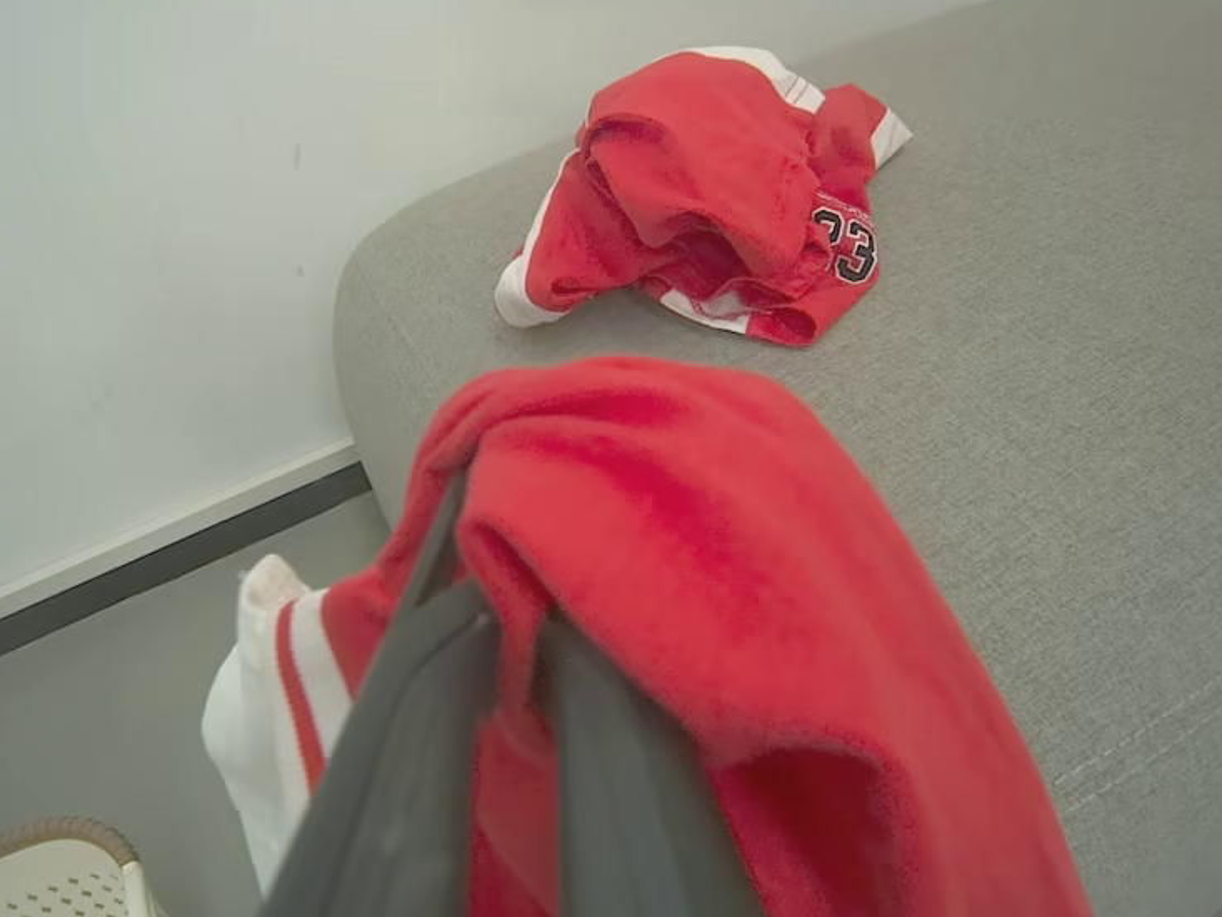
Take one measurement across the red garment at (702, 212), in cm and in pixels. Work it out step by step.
Physical size ≈ 11.5 cm
Opposite edges: (695, 320), (715, 48)
Size in pixels = √((715 − 695)² + (320 − 48)²) = 273 px
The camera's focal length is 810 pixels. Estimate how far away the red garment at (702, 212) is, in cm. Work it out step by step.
Depth = focal length × physical size ÷ size in pixels = 810 × 11.5 ÷ 273 = 34.1 cm
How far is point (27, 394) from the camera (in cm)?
67.2
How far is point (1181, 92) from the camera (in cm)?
41.4
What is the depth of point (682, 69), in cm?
33.9
